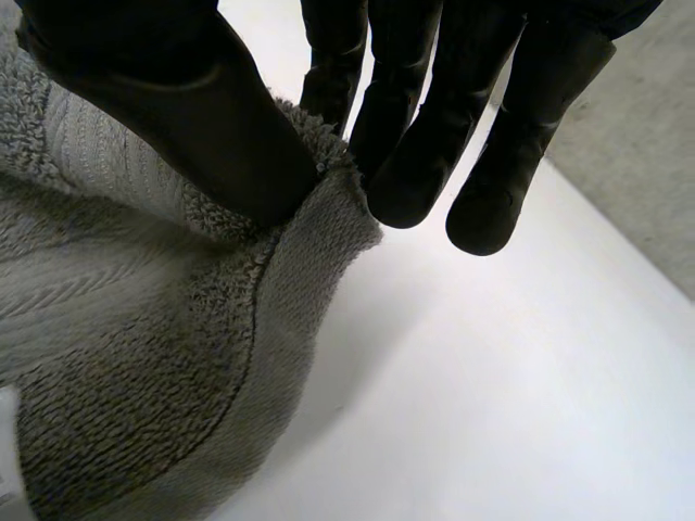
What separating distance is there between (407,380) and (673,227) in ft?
1.720

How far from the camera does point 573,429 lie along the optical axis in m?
0.255

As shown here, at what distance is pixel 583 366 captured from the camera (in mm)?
302

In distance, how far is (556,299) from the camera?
34.4 cm

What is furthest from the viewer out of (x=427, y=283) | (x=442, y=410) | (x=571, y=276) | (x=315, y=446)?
(x=571, y=276)

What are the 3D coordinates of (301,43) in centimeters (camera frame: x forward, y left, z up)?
(41.5, 4.1, 20.8)

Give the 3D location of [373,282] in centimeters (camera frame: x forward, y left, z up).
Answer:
(24.4, -1.7, -1.5)

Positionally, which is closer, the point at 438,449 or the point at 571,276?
the point at 438,449

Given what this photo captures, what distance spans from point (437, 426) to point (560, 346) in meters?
0.147

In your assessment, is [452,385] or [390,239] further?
[390,239]

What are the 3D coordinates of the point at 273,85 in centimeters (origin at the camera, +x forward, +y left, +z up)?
(34.9, 5.8, 14.0)

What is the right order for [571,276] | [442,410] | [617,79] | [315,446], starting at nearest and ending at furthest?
[315,446]
[442,410]
[571,276]
[617,79]

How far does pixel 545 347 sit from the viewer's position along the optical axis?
0.291 metres

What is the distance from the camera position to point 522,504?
0.669 feet

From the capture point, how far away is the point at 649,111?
526mm

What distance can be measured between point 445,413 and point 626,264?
1.360 ft

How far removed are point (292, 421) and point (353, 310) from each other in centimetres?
7.0

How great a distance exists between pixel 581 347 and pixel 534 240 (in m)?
0.117

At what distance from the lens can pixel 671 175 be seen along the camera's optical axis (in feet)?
1.742

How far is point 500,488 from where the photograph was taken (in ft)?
0.663

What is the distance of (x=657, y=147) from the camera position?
53.2 centimetres

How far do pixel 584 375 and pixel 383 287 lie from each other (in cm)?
16.6

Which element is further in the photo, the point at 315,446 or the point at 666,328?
the point at 666,328
